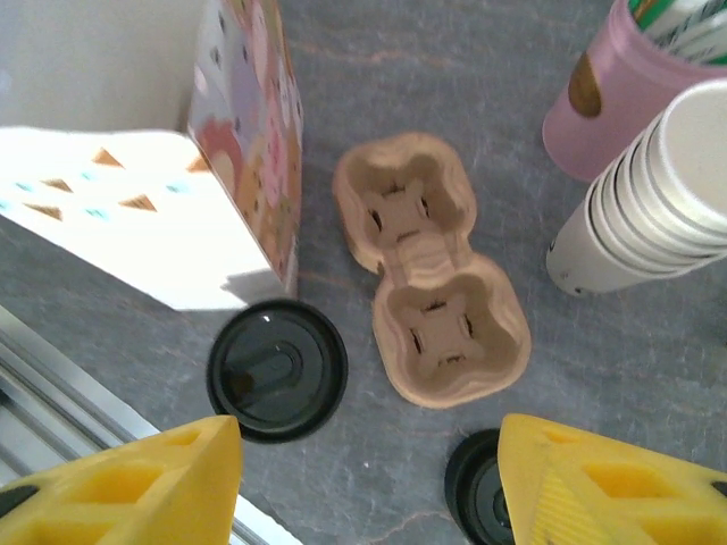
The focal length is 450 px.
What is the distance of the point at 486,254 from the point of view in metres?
0.41

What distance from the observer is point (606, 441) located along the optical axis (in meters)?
0.08

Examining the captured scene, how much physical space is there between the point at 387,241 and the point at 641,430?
26.5cm

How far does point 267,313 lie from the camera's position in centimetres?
27.7

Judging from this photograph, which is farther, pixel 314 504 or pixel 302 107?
pixel 302 107

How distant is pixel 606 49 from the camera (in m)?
0.33

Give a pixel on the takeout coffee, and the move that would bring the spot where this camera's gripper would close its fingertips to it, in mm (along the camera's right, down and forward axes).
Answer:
[276,368], offset (-55, 25, 173)

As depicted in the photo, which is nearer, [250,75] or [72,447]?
[250,75]

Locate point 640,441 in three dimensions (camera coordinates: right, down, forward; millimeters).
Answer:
(226, 144, 366)

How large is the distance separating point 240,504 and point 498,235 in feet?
1.06

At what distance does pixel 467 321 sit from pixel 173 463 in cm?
30.8

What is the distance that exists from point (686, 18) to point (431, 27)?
293 mm

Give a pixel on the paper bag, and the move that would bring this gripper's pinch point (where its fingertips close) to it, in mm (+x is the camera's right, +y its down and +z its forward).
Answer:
[232, 147], offset (-59, -88, 97)

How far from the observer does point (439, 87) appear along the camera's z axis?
1.544ft

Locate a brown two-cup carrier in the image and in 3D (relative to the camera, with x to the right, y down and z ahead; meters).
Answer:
(431,285), at (0.047, 0.013, 0.335)

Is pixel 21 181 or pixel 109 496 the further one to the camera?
pixel 21 181

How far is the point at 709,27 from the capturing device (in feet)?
0.84

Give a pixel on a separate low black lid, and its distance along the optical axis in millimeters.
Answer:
[475, 492], 312 millimeters

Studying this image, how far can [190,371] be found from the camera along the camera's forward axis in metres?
0.38

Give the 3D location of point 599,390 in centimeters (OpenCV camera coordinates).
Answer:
(19.8, 10.4, 37.8)

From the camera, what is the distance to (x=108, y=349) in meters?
0.39
